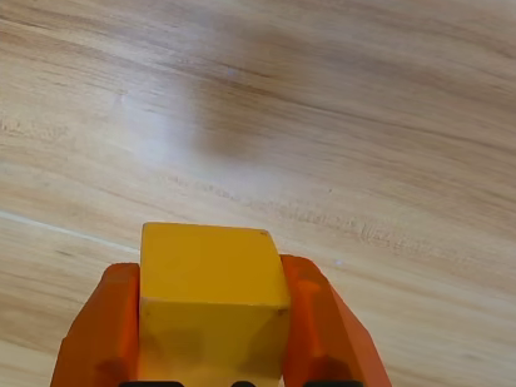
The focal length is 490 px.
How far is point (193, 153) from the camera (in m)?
0.234
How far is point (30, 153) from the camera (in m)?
0.243
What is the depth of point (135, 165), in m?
0.241
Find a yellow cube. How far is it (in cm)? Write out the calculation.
Position in the image: (214, 289)
Edges: (141, 308), (288, 312)
Span in the image = sqrt((288 - 141)**2 + (312 - 308)**2) = 147 px
Actual span ~ 3.7 cm
Depth = focal length * actual span / span in the image = 490 * 3.7 / 147 = 12.3 cm
